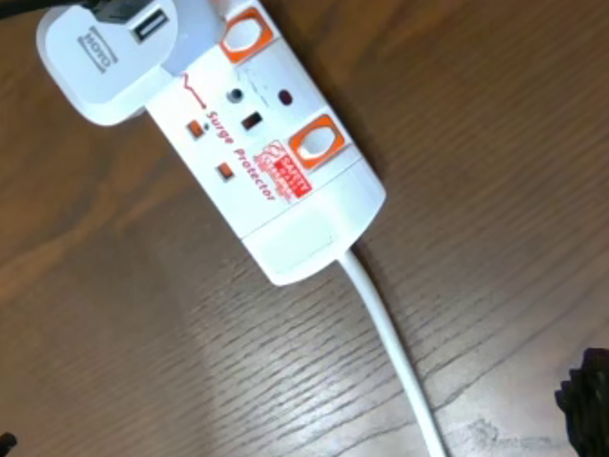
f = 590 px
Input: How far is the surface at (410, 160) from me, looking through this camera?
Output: 274 mm
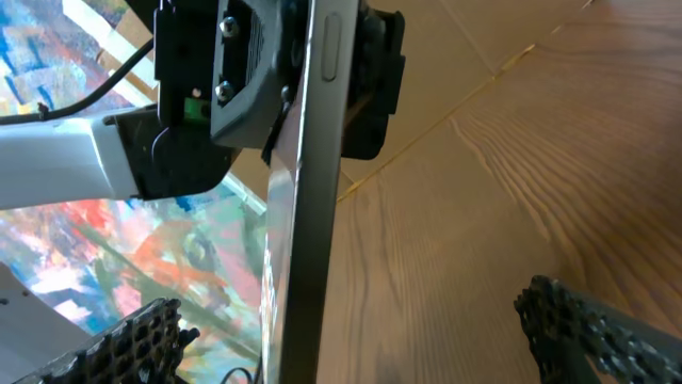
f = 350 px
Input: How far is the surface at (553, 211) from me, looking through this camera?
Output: 359 mm
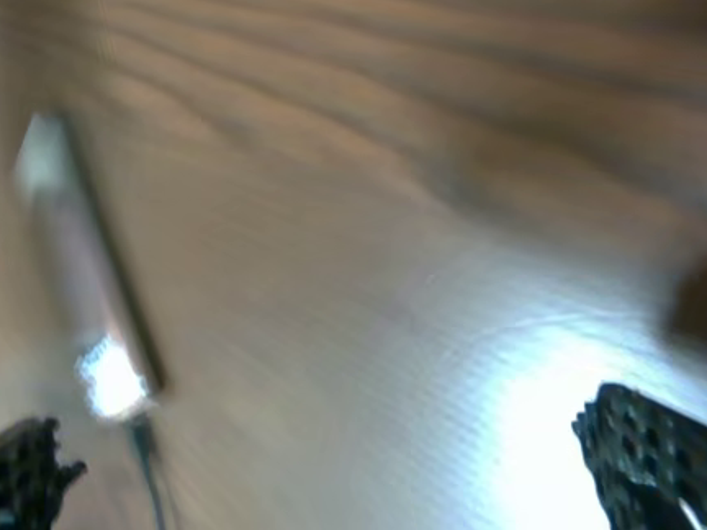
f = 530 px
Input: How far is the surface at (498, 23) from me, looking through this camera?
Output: 120 mm
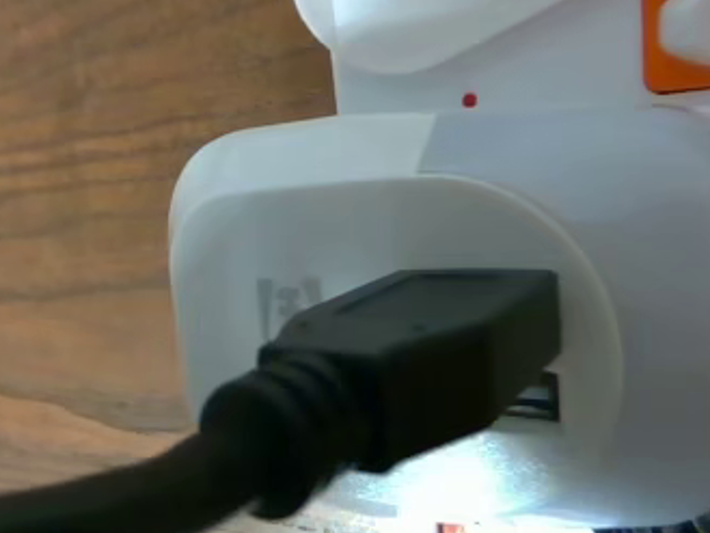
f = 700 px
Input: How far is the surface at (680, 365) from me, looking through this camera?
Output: 67 mm
